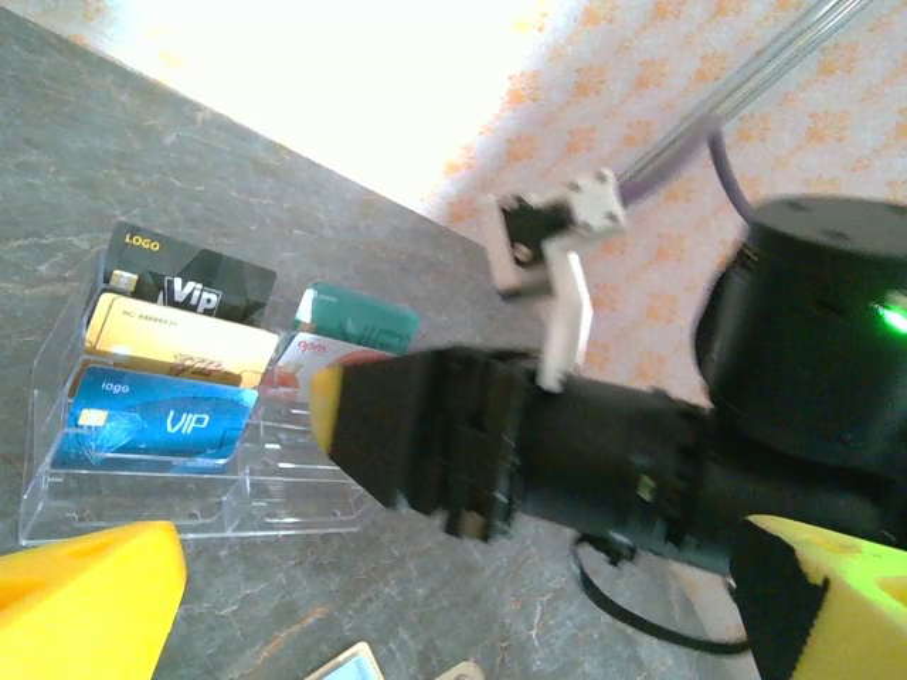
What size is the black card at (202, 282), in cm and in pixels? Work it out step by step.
Actual size: about 8.2 cm
Edges: (106, 252), (265, 303)
Apparent size = sqrt((265 - 106)^2 + (303 - 252)^2) = 167 px
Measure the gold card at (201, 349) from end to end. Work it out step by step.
Actual size: about 8.9 cm
Edges: (89, 323), (267, 365)
Apparent size = sqrt((267 - 89)^2 + (365 - 323)^2) = 183 px
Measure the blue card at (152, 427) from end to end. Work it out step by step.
Actual size: about 8.3 cm
Edges: (69, 414), (236, 440)
Apparent size = sqrt((236 - 69)^2 + (440 - 414)^2) = 169 px
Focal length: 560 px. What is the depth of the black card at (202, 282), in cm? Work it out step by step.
Depth = focal length * actual size / apparent size = 560 * 8.2 / 167 = 27.5 cm
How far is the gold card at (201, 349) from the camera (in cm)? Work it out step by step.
Depth = focal length * actual size / apparent size = 560 * 8.9 / 183 = 27.2 cm
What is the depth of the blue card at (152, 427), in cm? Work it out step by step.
Depth = focal length * actual size / apparent size = 560 * 8.3 / 169 = 27.5 cm
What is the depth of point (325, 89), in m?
0.62
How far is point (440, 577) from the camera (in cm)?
41.9
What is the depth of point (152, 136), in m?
0.49
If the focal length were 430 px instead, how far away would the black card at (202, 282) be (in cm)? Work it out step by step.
Depth = focal length * actual size / apparent size = 430 * 8.2 / 167 = 21.1 cm
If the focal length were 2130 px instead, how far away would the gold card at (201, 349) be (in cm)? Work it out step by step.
Depth = focal length * actual size / apparent size = 2130 * 8.9 / 183 = 103.6 cm
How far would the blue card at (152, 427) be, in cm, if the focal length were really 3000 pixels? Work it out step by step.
Depth = focal length * actual size / apparent size = 3000 * 8.3 / 169 = 147.3 cm
